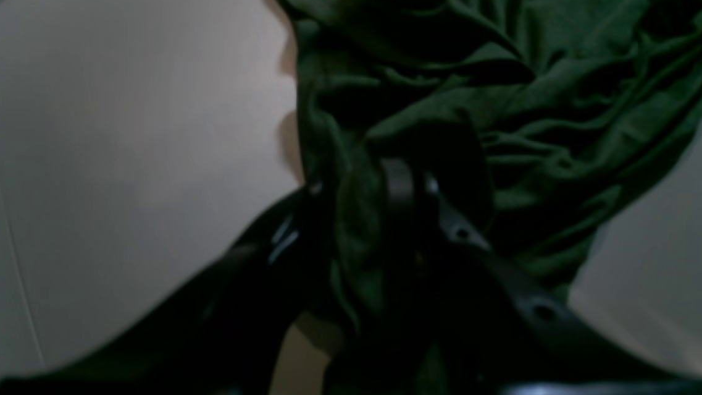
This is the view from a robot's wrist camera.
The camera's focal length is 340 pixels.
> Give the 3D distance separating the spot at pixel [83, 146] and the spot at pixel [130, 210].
Approximately 5.8 cm
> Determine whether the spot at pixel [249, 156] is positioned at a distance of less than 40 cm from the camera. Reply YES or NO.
YES
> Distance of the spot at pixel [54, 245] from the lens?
Approximately 19.0 cm
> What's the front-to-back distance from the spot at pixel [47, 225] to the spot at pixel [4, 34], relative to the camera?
Approximately 5.8 cm
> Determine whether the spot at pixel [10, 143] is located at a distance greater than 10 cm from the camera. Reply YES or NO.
YES
